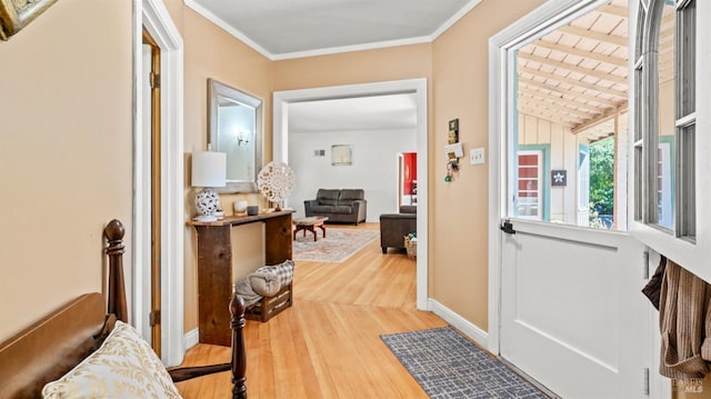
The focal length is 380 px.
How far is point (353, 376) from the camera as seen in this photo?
2.17 m

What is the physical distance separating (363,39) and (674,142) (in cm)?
271

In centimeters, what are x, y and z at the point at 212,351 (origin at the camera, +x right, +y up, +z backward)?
(-95, -101, -251)

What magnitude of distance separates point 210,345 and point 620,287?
2.44 metres

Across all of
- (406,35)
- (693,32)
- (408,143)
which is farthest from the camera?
(408,143)

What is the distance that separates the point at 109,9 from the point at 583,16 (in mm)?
2114

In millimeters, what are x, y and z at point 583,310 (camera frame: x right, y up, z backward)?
(1108, -539, -1832)

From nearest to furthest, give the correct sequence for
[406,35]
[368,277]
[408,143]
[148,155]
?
[148,155] < [406,35] < [368,277] < [408,143]

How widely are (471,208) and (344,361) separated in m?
1.36

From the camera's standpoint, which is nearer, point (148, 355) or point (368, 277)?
point (148, 355)

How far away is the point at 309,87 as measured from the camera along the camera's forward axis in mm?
3584

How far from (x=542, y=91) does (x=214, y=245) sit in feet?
7.60

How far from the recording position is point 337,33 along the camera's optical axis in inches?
126

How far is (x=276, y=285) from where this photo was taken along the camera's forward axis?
304 centimetres

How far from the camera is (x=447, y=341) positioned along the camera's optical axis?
264 cm

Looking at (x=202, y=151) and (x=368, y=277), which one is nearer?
(x=202, y=151)

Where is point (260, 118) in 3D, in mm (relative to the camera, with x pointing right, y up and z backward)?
(-867, 740, -3447)

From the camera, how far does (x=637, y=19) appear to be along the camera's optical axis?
4.50 ft

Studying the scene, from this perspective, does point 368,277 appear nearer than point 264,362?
No

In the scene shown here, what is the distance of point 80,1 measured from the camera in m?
1.08

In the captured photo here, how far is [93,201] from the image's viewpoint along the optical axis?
1.20m

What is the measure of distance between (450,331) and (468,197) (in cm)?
101

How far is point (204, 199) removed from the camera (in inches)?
99.9
